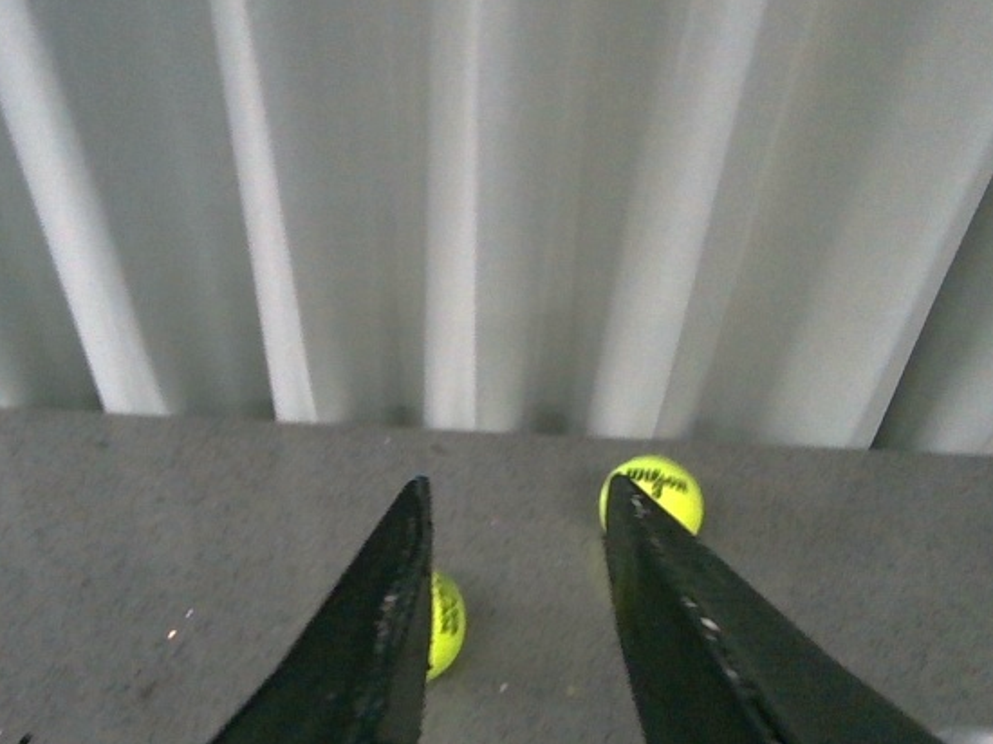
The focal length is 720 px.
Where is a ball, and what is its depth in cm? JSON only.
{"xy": [448, 611], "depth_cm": 40.3}
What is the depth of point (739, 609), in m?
0.072
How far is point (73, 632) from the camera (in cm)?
44.3
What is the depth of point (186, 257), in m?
0.575
